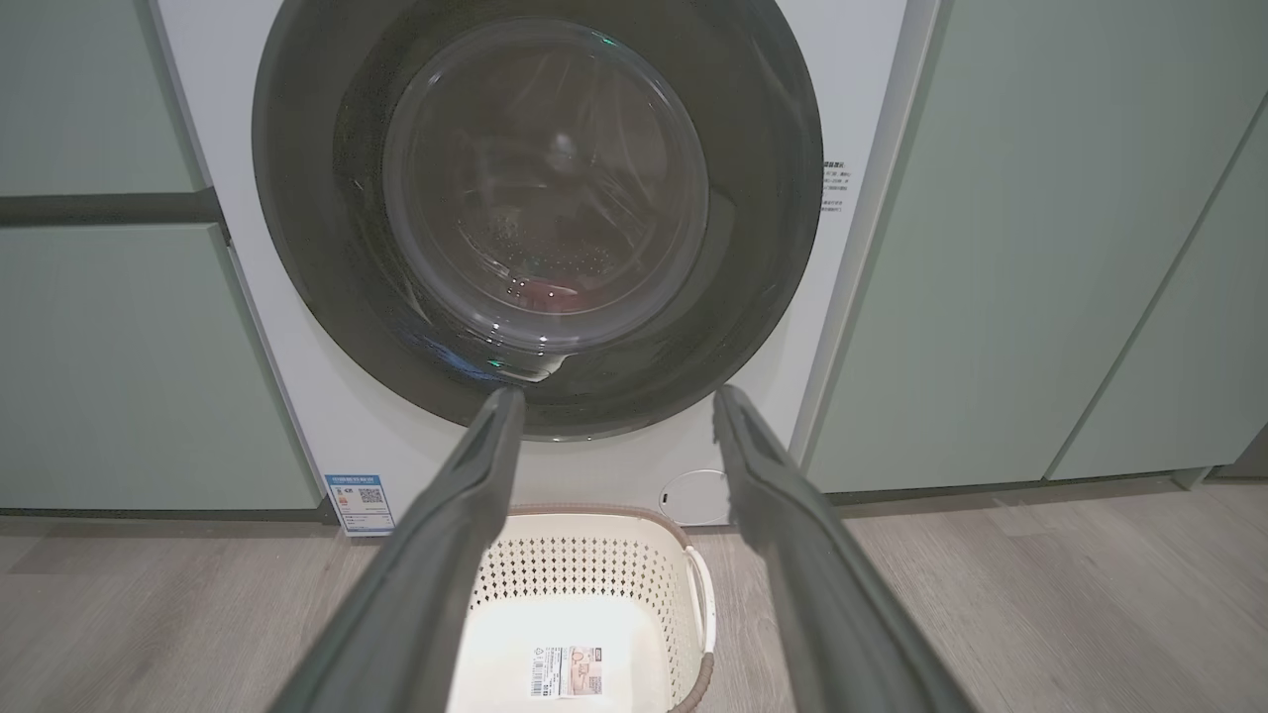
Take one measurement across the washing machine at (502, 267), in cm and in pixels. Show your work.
Physical span ~ 59.3 cm
Edge pixels: (239, 267), (838, 267)
Span in pixels = 838 - 239 = 599 px
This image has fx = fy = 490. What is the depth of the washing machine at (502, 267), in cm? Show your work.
Depth = focal length * physical span / span in pixels = 490 * 59.3 / 599 = 48.5 cm
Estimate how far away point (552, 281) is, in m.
0.516
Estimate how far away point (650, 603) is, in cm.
59.8
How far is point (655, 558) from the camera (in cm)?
57.6
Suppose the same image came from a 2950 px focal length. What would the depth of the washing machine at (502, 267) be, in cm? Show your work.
Depth = focal length * physical span / span in pixels = 2950 * 59.3 / 599 = 292.0 cm
